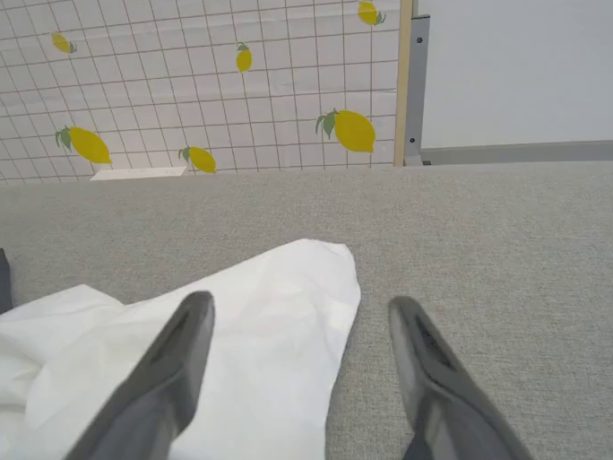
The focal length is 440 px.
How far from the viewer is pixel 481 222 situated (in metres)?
0.325

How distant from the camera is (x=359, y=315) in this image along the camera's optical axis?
252 millimetres

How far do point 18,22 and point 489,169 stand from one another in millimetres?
905

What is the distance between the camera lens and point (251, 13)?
80.9 centimetres

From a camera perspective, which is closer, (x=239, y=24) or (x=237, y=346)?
(x=237, y=346)

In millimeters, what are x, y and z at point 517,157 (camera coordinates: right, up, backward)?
(511, 173, -1109)

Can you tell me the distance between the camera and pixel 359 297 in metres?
0.253

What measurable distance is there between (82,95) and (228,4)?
36.5 centimetres

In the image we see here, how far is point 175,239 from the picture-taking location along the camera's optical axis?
0.333 metres

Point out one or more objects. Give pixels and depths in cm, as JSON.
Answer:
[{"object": "white hem", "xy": [285, 303], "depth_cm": 21.8}, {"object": "wood-framed lemon-print grid panel", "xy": [159, 62], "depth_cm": 86.9}]

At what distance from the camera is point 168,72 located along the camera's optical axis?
2.879ft

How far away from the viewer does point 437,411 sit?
3.02 inches

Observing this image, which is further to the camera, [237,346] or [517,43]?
[517,43]

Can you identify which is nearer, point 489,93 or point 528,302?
point 528,302

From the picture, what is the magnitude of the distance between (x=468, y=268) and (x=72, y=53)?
35.24 inches

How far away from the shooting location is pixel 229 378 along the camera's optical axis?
0.164 metres

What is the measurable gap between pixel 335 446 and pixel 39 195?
39.5 centimetres

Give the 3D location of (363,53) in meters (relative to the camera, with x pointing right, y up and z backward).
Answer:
(0.103, 0.317, -0.831)
